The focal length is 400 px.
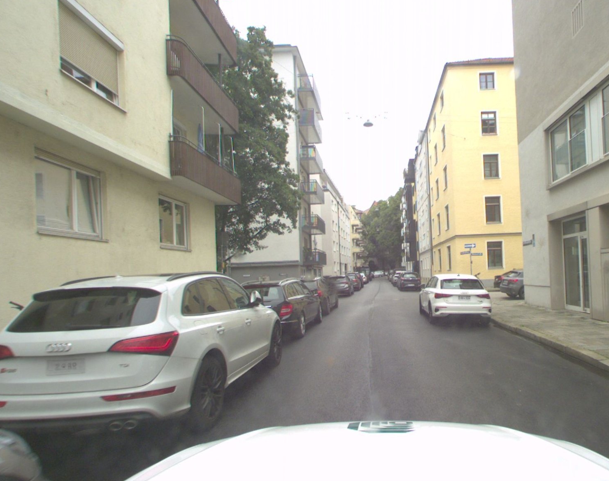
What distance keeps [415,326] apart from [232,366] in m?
6.80

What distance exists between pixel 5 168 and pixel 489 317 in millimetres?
10834

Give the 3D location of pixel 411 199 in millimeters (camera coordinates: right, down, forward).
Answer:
(17273, -6411, 61713)

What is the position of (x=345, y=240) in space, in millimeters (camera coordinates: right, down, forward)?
(7519, 69, 68922)

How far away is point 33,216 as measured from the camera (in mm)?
8033

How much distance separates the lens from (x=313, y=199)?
3470 centimetres

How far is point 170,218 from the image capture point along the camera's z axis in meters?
13.9

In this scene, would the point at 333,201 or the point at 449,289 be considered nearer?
the point at 449,289

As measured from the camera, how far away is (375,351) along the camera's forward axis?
23.8 ft

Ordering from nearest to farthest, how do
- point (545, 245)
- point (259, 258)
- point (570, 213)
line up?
point (570, 213), point (545, 245), point (259, 258)

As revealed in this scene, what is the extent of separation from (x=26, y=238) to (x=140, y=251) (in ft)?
10.8

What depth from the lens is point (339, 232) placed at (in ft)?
200

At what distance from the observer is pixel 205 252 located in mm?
14946

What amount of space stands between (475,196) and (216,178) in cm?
2086

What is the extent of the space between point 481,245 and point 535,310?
1714cm

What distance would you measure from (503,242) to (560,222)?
1712 centimetres

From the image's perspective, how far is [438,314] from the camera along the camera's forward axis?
1053 centimetres

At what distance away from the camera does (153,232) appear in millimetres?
11730

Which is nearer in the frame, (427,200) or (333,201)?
(427,200)

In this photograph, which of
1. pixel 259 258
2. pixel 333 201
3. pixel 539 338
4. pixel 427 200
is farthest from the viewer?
pixel 333 201

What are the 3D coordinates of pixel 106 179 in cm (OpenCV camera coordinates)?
(-431, -130, 1009)

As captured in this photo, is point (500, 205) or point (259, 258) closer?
point (500, 205)

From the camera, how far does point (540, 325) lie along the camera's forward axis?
8.82 m
